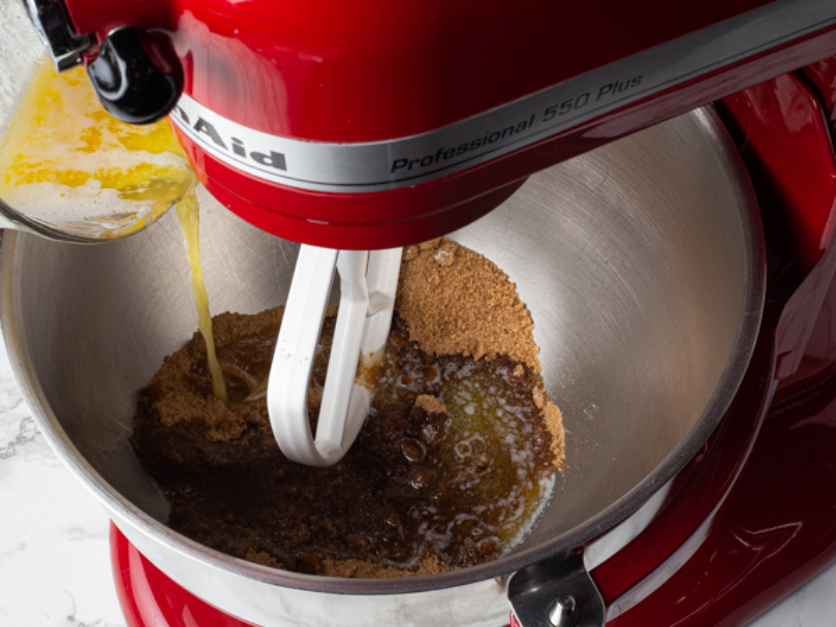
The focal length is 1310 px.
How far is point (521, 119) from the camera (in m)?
0.318
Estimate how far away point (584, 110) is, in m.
0.324
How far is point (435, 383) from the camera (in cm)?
54.5
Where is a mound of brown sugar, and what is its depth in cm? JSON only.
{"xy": [463, 304], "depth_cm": 55.8}
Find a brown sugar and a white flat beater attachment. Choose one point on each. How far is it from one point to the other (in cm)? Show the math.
Brown sugar: pixel (386, 447), depth: about 52.0 cm
White flat beater attachment: pixel (343, 354), depth: about 48.7 cm
Difference across the image: about 4.1 cm
Depth difference = 52.0 - 48.7 = 3.3 cm
Distance = sqrt(difference across the image^2 + depth difference^2) = sqrt(4.1^2 + 3.3^2) = 5.3 cm
